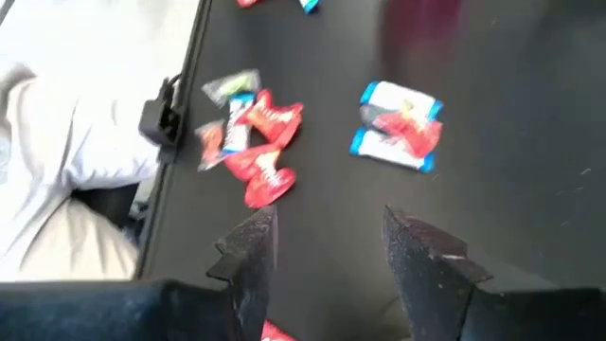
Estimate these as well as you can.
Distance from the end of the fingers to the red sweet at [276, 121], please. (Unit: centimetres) 28.5 cm.
